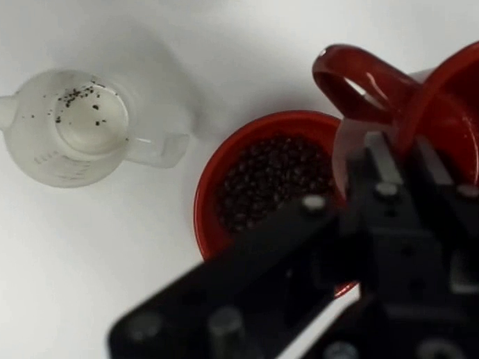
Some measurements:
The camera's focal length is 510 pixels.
Query: Compute the real length of the plastic jug near (x=80, y=123).
Result: Around 0.141 m long.
